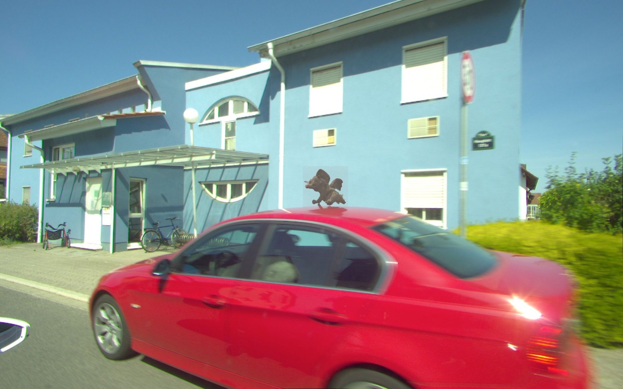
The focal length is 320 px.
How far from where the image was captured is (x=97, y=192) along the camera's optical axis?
34.3 ft

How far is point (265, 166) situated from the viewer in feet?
32.6

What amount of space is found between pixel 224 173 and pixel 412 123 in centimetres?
643

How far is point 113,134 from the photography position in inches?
385

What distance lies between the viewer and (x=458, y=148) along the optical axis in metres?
6.70

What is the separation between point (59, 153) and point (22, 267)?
651 centimetres

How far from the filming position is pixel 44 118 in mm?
15710

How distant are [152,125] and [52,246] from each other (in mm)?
5168

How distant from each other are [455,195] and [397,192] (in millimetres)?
1218

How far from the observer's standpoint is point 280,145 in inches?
353

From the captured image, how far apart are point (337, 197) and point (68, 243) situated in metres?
9.15

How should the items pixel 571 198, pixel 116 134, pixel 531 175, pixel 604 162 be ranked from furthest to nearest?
pixel 531 175 → pixel 604 162 → pixel 116 134 → pixel 571 198

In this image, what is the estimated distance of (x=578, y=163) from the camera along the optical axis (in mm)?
8038

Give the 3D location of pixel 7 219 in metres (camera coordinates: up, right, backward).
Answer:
(-0.68, -10.96, -11.49)

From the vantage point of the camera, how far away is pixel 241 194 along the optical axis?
10.9 meters

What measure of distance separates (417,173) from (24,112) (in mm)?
22032

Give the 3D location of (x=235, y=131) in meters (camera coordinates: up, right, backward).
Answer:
(2.34, -2.70, -11.24)

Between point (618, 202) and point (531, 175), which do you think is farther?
point (531, 175)

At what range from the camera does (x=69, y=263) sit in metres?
7.84

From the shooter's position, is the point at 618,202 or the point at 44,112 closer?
the point at 618,202

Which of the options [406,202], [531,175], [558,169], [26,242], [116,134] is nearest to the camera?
[406,202]

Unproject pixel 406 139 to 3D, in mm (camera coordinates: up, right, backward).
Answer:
(1331, 2157, -7290)

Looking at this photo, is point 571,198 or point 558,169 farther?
point 558,169
